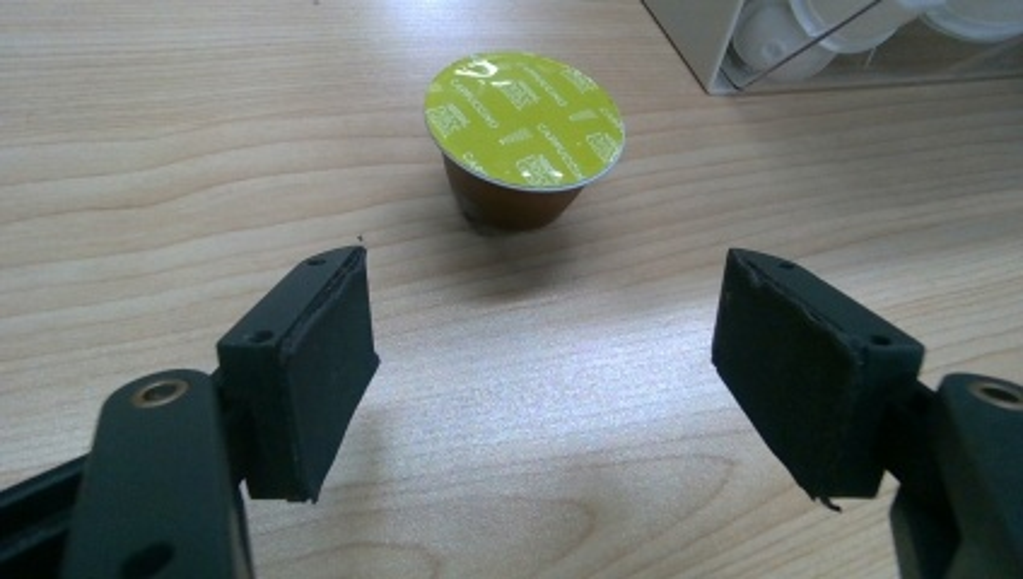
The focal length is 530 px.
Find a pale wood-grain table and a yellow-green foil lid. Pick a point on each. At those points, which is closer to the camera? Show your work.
Pale wood-grain table: pixel (182, 145), depth ≈ 16.1 cm
Yellow-green foil lid: pixel (524, 136), depth ≈ 13.3 cm
Compare the depths: 13.3 < 16.1
Closer to the camera: yellow-green foil lid
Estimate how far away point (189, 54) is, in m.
0.18
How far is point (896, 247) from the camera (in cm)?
18.6
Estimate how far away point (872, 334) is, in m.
0.07
